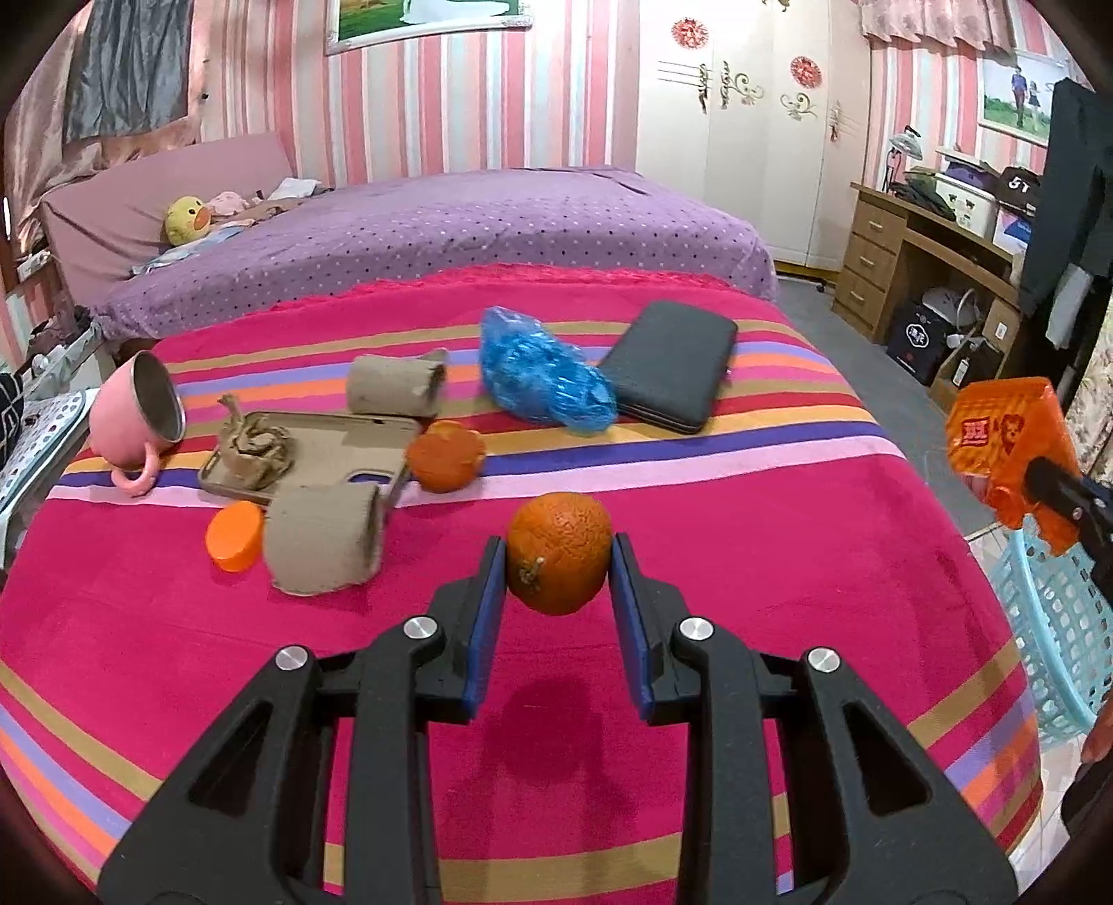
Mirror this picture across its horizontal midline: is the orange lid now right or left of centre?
left

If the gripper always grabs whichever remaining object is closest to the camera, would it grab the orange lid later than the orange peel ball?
yes

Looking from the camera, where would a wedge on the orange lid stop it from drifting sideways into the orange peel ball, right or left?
right

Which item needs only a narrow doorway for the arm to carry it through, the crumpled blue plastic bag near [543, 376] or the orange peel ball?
the orange peel ball

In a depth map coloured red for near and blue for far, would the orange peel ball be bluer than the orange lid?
no

